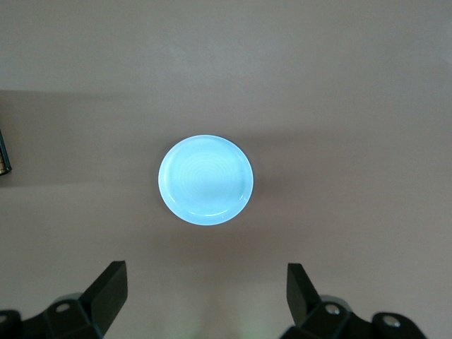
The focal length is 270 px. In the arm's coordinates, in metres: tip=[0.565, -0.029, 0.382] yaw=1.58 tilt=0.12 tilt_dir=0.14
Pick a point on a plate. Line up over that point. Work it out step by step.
Plate: at (206, 172)
Where the gripper would land: (216, 155)
Offset right in the image: about -0.021 m
Offset up in the image: about -0.034 m
Image right, in the arm's axes = (cos(yaw), sin(yaw)) = (cos(1.58), sin(1.58)) = (-0.009, 1.000)
Image up, in the arm's axes = (-sin(yaw), cos(yaw)) = (-1.000, -0.009)
Move = offset right * image right + offset up * image up = -0.021 * (-0.009, 1.000) + (-0.034) * (-1.000, -0.009) = (0.034, -0.021) m
Target = tip + move = (0.565, -0.029) + (0.034, -0.021) = (0.599, -0.050) m
Length of the move = sqrt(0.034^2 + (-0.021)^2) = 0.040 m
Lined up already (within 0.02 m)? 0.040 >= 0.02, so no
